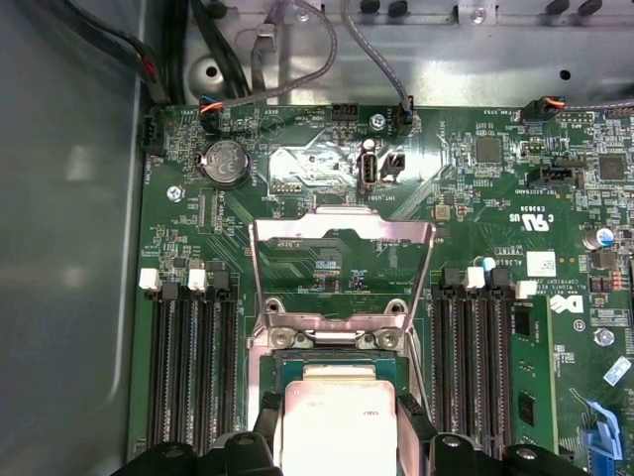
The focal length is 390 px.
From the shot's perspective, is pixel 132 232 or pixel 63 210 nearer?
pixel 63 210

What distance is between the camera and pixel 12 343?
11.0 cm

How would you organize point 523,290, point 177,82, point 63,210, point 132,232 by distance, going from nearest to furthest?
point 63,210, point 523,290, point 132,232, point 177,82

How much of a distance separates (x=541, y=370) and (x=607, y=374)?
0.172ft

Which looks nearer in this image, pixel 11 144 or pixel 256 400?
pixel 11 144

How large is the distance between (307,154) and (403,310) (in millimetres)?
85

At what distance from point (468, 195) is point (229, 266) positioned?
11.5 cm

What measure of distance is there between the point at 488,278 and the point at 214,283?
0.373 feet

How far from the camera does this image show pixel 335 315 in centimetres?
17.6

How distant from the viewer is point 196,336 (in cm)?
17.3

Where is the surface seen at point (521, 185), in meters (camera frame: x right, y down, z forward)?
(0.095, -0.027, 0.182)

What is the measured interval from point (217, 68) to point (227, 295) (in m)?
0.120

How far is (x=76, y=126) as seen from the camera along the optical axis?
0.138 metres

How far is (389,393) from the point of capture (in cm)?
14.6

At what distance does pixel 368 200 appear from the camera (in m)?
0.182

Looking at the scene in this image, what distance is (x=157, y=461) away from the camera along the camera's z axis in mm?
93

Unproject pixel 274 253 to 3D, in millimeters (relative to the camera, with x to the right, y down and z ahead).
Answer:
(-19, 5, 179)

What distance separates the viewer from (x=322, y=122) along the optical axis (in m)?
0.186

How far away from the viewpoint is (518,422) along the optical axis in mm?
161

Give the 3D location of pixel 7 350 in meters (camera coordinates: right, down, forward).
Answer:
(-0.087, 0.030, 0.108)

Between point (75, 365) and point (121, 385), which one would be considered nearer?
point (75, 365)

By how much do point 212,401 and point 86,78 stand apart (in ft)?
0.455

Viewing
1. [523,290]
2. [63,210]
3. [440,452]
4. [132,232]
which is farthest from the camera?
[132,232]
